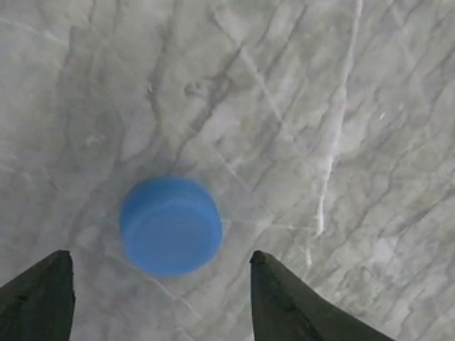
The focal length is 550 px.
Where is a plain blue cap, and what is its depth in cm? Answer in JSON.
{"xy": [169, 224], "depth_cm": 16.9}
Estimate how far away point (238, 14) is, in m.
0.146
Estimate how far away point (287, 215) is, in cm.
18.8
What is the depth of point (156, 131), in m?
0.163
